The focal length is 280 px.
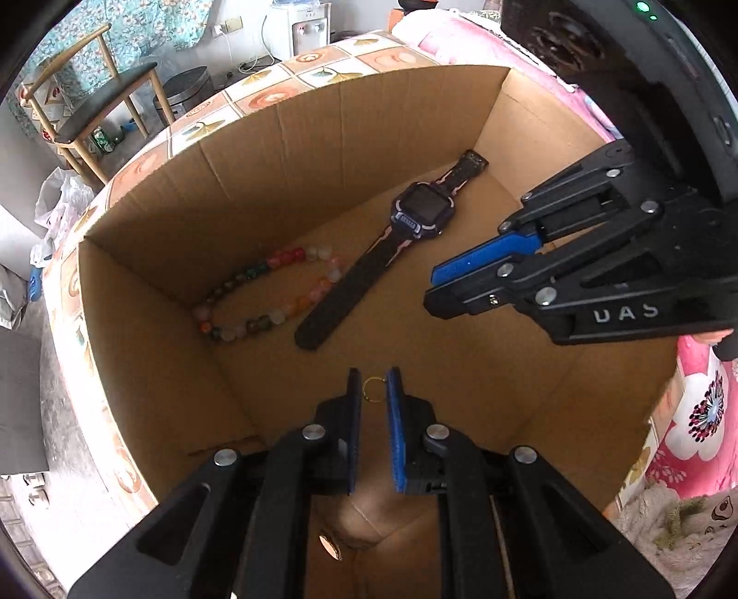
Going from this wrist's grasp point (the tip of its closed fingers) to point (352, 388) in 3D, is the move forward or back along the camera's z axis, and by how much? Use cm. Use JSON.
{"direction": "back", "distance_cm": 2.9}

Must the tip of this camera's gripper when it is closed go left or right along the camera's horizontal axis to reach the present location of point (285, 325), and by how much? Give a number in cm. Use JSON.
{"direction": "left", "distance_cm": 5.2}

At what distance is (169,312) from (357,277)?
0.121 metres

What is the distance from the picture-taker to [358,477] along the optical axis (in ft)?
0.502

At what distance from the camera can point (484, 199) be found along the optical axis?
215mm

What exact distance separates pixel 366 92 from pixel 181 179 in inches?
4.00

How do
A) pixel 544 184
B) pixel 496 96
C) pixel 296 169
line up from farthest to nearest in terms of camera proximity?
1. pixel 496 96
2. pixel 296 169
3. pixel 544 184

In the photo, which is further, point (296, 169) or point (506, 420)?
point (506, 420)

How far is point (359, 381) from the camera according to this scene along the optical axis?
0.108m

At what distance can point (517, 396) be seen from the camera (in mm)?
175

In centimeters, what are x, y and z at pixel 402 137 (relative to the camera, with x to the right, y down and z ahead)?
(2.2, -11.6, 16.4)

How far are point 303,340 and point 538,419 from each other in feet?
0.565

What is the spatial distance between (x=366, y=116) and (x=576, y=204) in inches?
4.66

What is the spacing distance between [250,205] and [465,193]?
17.0 cm

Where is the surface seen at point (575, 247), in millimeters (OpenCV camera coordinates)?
(65, -20, 70)

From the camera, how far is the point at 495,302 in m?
0.104

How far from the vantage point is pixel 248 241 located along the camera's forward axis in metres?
0.160

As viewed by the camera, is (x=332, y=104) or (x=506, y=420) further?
(x=506, y=420)

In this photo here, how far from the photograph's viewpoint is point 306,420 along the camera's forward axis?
0.517 ft

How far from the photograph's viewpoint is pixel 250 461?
0.068 metres

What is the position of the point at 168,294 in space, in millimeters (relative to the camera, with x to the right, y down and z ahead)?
(-123, -10, 143)

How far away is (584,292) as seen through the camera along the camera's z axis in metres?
0.064

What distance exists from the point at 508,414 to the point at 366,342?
4.43 inches

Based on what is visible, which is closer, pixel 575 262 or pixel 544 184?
pixel 575 262

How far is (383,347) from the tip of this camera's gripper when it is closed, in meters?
0.047

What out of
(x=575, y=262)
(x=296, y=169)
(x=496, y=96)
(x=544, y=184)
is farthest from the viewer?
(x=496, y=96)

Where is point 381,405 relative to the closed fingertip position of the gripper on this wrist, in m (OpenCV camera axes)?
(0.008, 0.023, 0.036)
